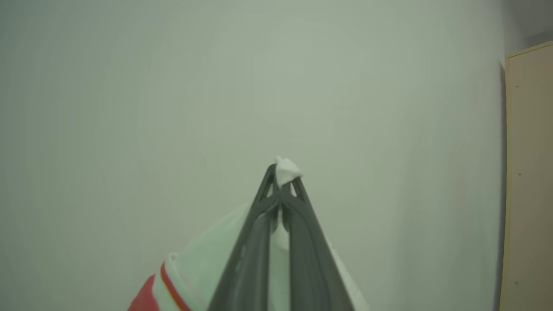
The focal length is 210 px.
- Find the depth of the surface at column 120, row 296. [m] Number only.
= 0.294
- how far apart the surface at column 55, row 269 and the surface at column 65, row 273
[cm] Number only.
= 1.4
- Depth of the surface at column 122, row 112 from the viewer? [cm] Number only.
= 32.7
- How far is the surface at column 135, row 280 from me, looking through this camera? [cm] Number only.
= 31.4
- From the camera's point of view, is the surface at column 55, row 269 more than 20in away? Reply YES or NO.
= NO.
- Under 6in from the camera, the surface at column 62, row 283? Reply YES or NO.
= NO.
